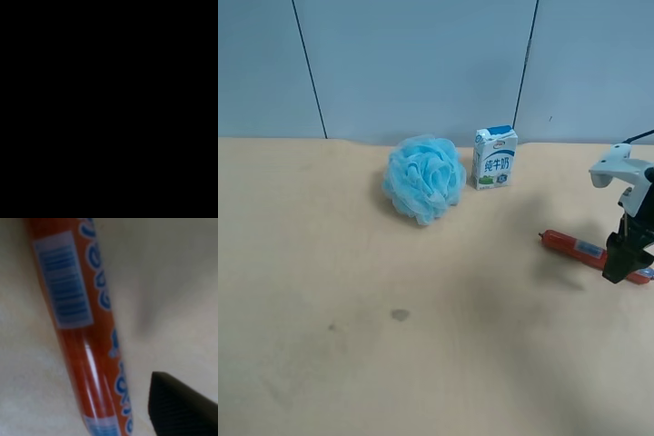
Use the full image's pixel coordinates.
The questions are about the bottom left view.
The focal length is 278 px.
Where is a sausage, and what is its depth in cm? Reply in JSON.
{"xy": [81, 336], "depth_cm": 12.1}
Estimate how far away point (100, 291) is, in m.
0.117
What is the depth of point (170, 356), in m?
0.152
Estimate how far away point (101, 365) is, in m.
0.127
